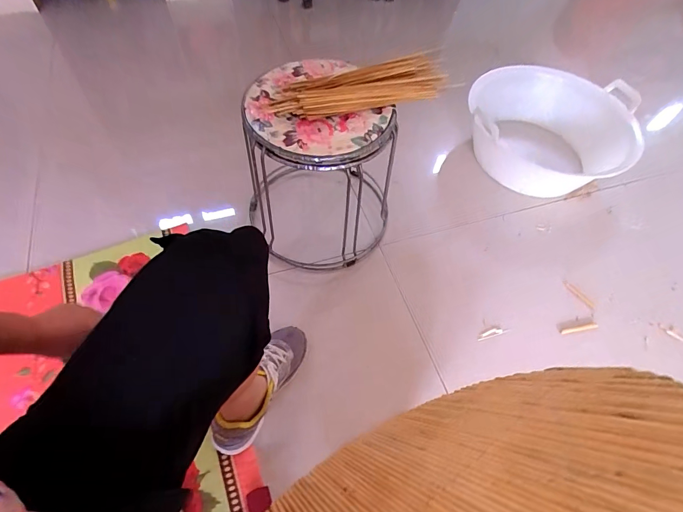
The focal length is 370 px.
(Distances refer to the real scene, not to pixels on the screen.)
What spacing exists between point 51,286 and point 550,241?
1221 millimetres

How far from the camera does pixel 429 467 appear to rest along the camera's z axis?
1.568ft

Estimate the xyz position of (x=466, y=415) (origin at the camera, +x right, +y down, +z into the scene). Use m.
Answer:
(0.194, 0.249, 0.571)

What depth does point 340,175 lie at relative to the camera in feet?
3.310

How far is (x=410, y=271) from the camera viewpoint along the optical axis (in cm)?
93.2

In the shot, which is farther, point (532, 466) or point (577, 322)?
point (577, 322)

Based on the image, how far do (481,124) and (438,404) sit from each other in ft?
2.536

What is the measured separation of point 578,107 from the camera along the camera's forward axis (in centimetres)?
113.4

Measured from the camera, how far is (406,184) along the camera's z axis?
3.389 feet

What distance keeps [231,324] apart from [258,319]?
1.24 inches

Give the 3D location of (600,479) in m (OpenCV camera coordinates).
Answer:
(0.232, 0.200, 0.329)

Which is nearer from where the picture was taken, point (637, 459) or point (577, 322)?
point (637, 459)

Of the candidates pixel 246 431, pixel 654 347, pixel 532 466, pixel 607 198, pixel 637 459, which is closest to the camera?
pixel 637 459

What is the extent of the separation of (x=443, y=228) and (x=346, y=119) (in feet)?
1.510

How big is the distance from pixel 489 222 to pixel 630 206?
0.472 metres

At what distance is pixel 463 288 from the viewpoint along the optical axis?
3.064ft

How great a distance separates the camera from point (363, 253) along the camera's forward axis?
920mm

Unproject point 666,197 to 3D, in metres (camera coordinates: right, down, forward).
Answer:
(1.017, -0.184, 1.150)

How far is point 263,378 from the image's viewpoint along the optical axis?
643 mm

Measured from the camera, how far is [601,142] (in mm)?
1155

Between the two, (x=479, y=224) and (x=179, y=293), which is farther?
(x=479, y=224)

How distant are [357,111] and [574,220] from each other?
2.401 feet

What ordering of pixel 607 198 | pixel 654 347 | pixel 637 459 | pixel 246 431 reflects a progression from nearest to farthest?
pixel 637 459
pixel 246 431
pixel 654 347
pixel 607 198
